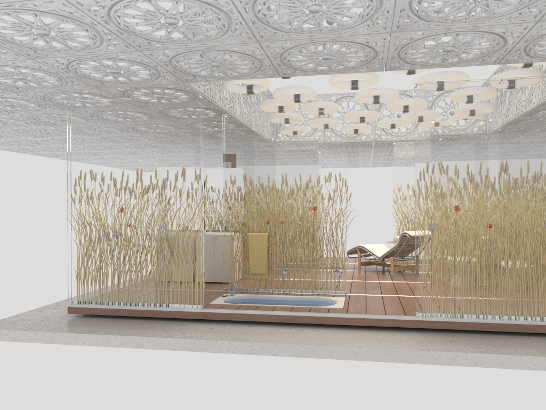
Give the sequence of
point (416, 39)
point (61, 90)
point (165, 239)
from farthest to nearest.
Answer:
point (61, 90) > point (165, 239) > point (416, 39)

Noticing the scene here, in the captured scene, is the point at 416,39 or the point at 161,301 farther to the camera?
the point at 161,301

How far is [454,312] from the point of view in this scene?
17.0 ft

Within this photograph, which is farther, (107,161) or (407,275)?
(407,275)

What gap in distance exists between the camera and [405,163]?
1011 cm

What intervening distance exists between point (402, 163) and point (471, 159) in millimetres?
5027

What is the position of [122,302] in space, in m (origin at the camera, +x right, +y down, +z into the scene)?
(-1.89, 1.23, 5.92)

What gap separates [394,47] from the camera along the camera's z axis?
4.63 m

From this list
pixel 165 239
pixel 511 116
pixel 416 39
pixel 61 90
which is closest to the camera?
pixel 416 39

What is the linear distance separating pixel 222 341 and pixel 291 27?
3178 millimetres

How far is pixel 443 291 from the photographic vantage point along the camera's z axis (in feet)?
17.0

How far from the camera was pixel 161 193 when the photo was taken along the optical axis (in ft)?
19.1

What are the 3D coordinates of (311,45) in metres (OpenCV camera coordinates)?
(0.37, -1.54, 4.57)

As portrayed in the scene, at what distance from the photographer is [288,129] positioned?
268 inches

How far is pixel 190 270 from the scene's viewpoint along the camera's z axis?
18.9ft

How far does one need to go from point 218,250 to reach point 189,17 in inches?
175

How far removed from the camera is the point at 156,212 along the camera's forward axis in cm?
584

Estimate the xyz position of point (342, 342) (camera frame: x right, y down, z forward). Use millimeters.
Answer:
(719, 1418, 4885)

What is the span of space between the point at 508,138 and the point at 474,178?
55 centimetres

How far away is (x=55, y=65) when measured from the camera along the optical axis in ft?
17.0

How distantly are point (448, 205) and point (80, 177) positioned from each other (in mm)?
4480

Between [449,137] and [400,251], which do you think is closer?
[449,137]

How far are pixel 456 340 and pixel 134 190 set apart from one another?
161 inches
